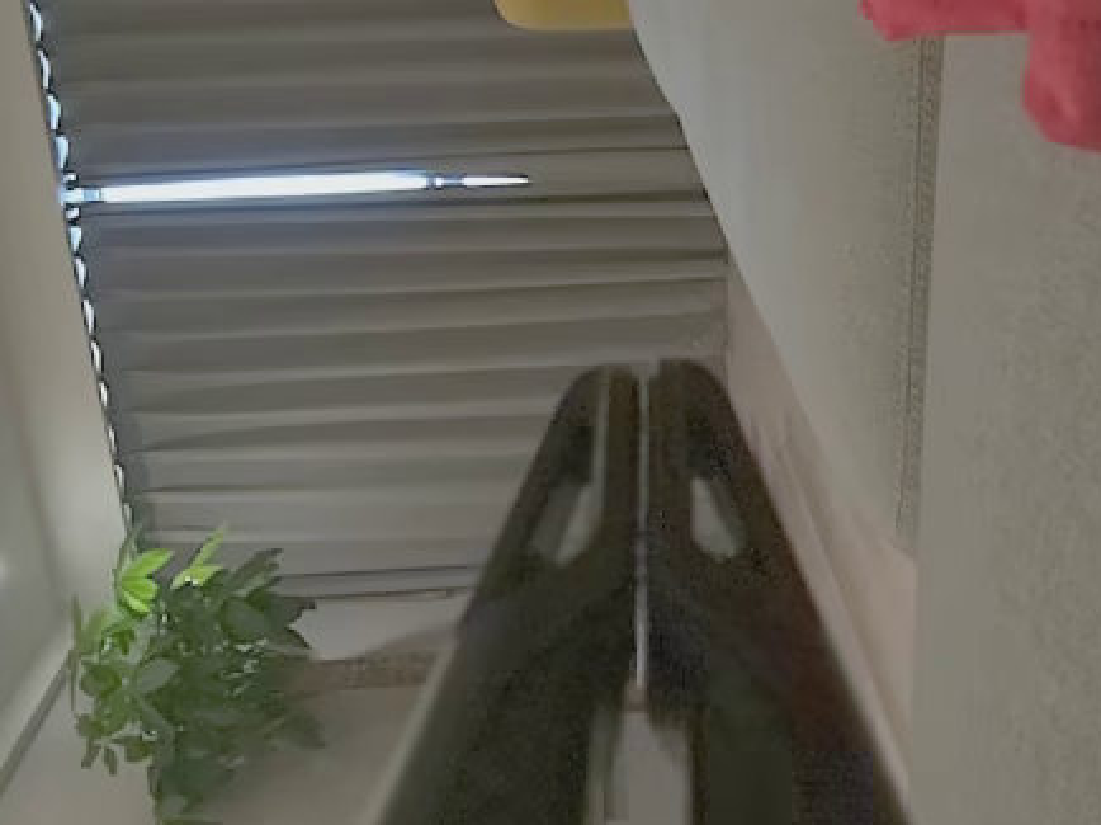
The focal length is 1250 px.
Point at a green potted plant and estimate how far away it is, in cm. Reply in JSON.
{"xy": [183, 663], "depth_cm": 334.4}
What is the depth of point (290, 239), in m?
3.821
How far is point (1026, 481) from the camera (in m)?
0.304
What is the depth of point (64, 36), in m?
3.579
